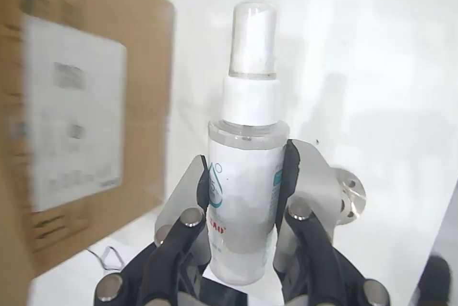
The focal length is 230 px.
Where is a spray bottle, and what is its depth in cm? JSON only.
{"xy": [247, 142], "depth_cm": 9.5}
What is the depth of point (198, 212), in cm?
8.8
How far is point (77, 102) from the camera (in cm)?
16.1
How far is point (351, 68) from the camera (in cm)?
19.3
